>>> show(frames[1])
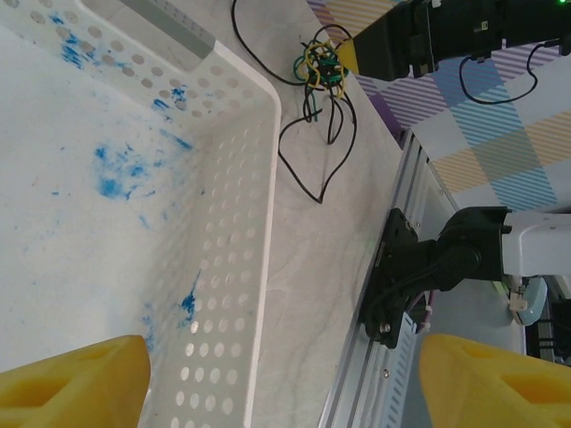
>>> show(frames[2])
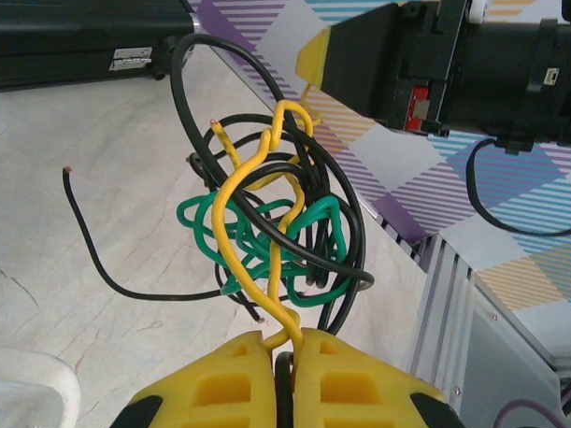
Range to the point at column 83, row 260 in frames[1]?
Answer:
Approx. 229 mm.
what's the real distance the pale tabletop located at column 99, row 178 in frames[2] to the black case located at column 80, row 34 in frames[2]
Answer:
Approx. 99 mm.
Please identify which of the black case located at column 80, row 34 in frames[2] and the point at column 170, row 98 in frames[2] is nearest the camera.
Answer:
The black case located at column 80, row 34 in frames[2].
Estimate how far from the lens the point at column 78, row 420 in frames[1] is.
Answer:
Approx. 63 mm.
